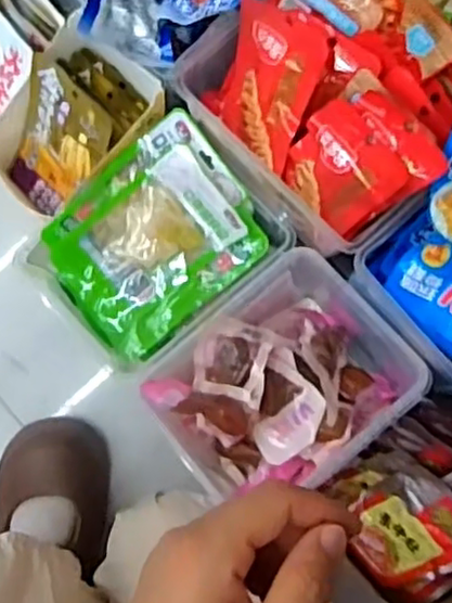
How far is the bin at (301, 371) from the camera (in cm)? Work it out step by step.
Edges: (192, 473), (376, 311)
Actual span ≈ 21.2 cm
Apparent span = √((376 − 192)² + (473 − 311)²) = 245 px
Focal length ≈ 740 px
Depth = focal length × actual span / apparent span = 740 × 21.2 / 245 = 64.0 cm
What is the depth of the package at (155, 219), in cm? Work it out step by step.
Edges: (74, 306), (231, 171)
Actual span ≈ 18.1 cm
Apparent span = √((231 − 74)² + (306 − 171)²) = 207 px
Depth = focal length × actual span / apparent span = 740 × 18.1 / 207 = 64.7 cm
